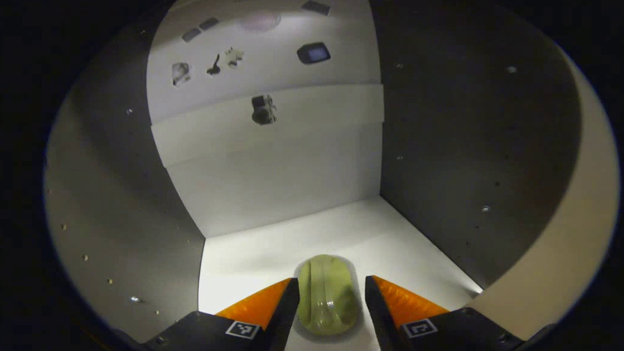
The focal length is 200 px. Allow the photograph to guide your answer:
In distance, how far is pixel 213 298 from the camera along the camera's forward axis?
190 millimetres

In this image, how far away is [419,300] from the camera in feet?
0.274

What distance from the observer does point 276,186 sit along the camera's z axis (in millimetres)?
309

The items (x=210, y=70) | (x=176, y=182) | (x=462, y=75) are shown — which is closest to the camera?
(x=462, y=75)

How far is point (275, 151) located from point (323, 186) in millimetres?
112

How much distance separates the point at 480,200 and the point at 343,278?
0.586 feet

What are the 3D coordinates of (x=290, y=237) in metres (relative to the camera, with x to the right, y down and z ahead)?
(-0.036, 0.116, 0.302)

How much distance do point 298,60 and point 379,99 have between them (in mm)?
151

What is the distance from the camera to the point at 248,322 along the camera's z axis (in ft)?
0.242

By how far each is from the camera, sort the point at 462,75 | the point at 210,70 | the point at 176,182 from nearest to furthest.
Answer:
the point at 462,75 → the point at 210,70 → the point at 176,182

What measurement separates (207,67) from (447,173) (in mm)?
355

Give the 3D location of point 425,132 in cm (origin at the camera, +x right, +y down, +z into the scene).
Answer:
(14.6, -6.7, 21.5)

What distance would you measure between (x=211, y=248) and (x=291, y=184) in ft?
0.641

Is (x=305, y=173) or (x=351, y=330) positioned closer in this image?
(x=351, y=330)

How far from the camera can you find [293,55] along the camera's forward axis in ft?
0.741

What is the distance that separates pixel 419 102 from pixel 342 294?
273mm

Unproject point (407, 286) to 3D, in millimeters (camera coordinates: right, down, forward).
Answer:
(117, 156, 181)

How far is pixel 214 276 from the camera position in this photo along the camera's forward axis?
0.749ft

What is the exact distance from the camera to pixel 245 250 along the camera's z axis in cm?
28.1

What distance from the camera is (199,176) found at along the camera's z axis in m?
0.260

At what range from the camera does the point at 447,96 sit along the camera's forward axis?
0.160m

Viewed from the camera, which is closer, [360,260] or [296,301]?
[296,301]

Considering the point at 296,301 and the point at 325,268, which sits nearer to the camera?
the point at 296,301
